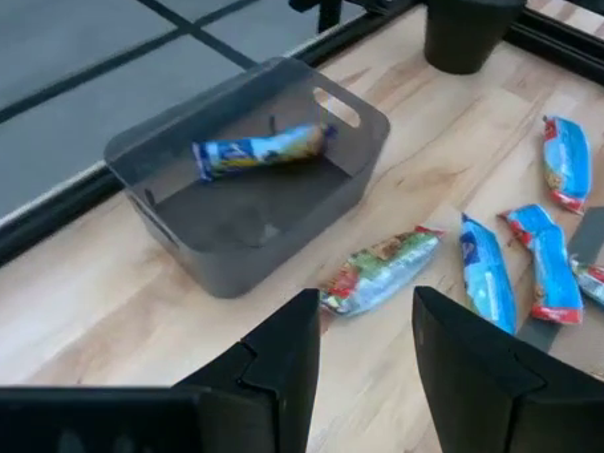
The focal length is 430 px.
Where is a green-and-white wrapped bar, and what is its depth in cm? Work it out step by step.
Position in the image: (377, 269)
Endpoints: (366, 247), (396, 291)
Size in pixels = √((396 − 366)² + (291 − 247)²) = 53 px
Actual size ≈ 4.3 cm
Distance = focal length × actual size ÷ size in pixels = 430 × 4.3 ÷ 53 = 34.9 cm
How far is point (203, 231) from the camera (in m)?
0.371
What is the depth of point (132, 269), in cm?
34.9
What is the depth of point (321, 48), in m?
0.537
